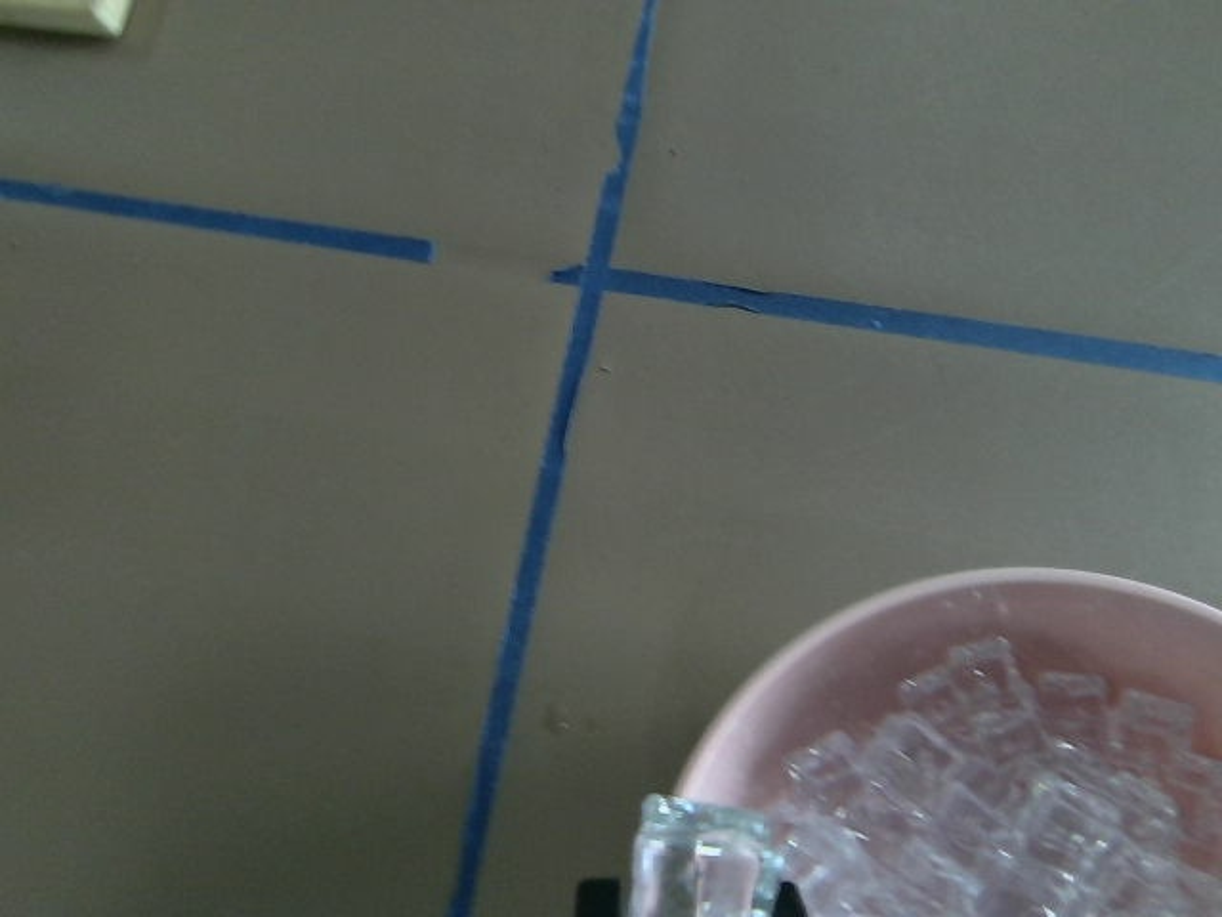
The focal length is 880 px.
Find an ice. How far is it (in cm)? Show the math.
Position in the image: (707, 860)
Endpoints: (634, 854), (780, 867)
Size in pixels = √((780 − 634)² + (867 − 854)²) = 147 px
True size ≈ 2.5 cm
Distance = focal length × true size / size in pixels = 880 × 2.5 / 147 = 15.0 cm
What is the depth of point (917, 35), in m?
0.360
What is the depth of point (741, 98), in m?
0.367
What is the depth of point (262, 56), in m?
0.409
